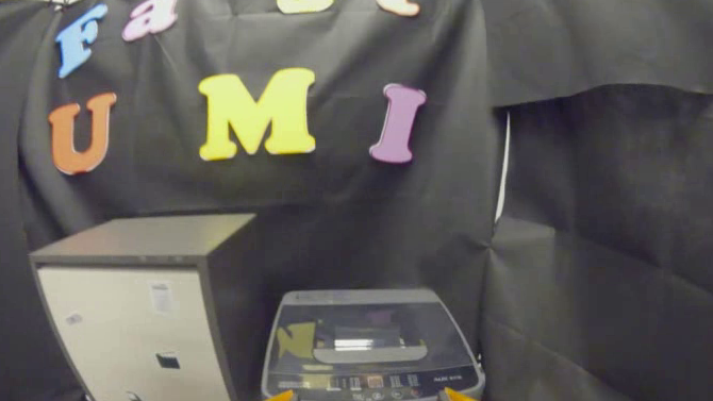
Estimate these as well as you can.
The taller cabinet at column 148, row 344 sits 46.8 cm from the camera.
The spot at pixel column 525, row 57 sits 84.9 cm from the camera.
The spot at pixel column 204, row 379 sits 49.0 cm from the camera.
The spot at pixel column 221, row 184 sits 104.1 cm from the camera.
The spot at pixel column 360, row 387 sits 46.1 cm from the camera.
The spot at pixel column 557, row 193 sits 82.5 cm from the camera.
